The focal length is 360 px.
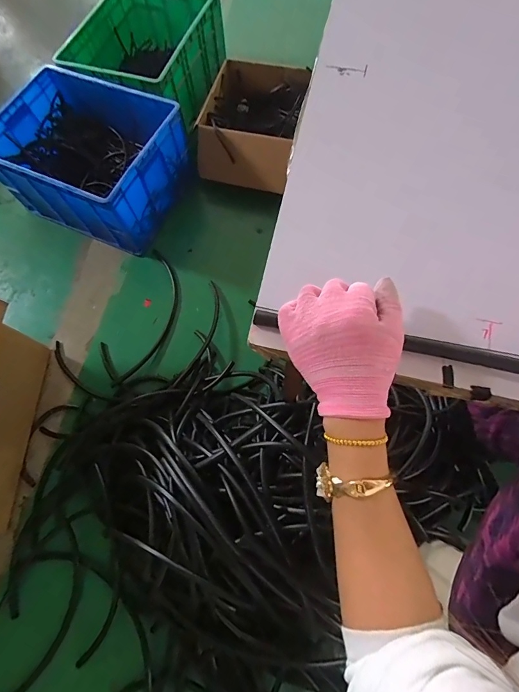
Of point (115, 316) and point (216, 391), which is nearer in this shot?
point (216, 391)

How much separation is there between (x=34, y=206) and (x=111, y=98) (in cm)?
45.0

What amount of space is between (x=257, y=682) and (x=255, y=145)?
135.4 centimetres

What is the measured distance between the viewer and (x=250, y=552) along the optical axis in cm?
64.3

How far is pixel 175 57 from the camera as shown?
1156 millimetres

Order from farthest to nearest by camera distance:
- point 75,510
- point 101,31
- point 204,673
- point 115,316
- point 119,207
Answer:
point 101,31, point 115,316, point 119,207, point 75,510, point 204,673

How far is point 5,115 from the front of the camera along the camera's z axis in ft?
3.512

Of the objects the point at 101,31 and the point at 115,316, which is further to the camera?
the point at 101,31

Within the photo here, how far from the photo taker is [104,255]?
1139 mm

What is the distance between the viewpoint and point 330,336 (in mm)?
285

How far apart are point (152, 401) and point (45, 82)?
1.142 meters

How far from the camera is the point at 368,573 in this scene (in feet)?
0.939

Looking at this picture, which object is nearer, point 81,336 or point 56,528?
point 56,528

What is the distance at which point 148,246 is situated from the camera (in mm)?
1151

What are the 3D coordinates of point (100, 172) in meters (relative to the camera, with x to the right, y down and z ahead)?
(-0.538, -0.595, 1.170)

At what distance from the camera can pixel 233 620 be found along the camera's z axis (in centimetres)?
71.6

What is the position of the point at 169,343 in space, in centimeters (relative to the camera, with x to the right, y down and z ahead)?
(-26.7, -1.4, 105.4)

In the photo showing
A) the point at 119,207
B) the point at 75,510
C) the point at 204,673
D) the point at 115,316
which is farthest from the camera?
the point at 115,316

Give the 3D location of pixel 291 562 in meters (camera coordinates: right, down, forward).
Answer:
(0.056, 0.373, 0.647)

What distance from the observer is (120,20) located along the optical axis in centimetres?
131.5

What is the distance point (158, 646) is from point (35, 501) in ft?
1.458

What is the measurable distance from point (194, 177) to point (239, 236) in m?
0.318

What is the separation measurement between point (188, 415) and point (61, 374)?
0.425 metres
